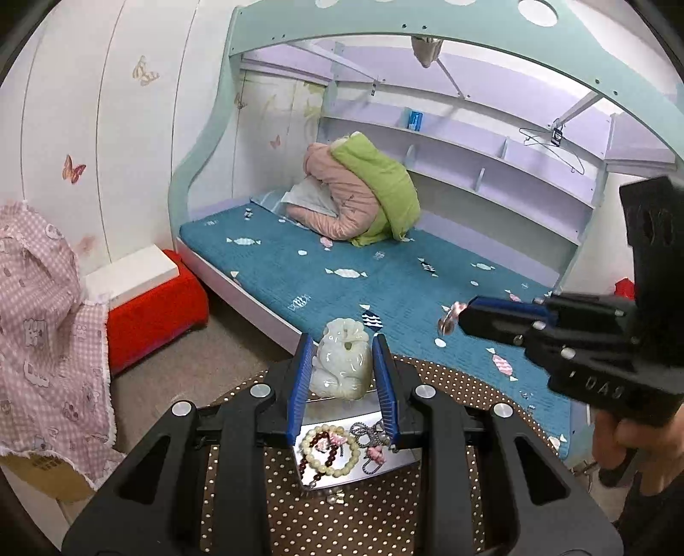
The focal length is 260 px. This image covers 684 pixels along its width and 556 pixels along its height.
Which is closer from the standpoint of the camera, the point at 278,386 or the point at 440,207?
the point at 278,386

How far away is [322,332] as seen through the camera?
0.80 metres

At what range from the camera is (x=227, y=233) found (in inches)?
47.37

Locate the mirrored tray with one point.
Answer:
[353, 477]

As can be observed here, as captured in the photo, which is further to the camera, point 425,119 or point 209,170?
point 425,119

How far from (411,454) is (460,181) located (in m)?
1.51

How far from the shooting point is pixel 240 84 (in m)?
1.05

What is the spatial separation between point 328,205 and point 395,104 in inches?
34.59

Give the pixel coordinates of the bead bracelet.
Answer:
[329, 449]

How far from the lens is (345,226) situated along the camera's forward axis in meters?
1.27

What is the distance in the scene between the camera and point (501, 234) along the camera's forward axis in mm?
1394

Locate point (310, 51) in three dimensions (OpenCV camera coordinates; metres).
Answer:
(-0.148, -1.029, 0.873)

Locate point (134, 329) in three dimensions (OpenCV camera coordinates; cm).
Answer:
(-86.3, 22.2, 81.8)

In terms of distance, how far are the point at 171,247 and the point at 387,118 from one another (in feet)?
5.03

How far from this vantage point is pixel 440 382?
0.36 m

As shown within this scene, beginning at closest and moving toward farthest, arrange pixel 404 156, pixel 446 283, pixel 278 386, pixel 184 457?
pixel 184 457
pixel 278 386
pixel 446 283
pixel 404 156

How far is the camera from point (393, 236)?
1.39 metres

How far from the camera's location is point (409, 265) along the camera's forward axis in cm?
124.7

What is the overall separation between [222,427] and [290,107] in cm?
179.6
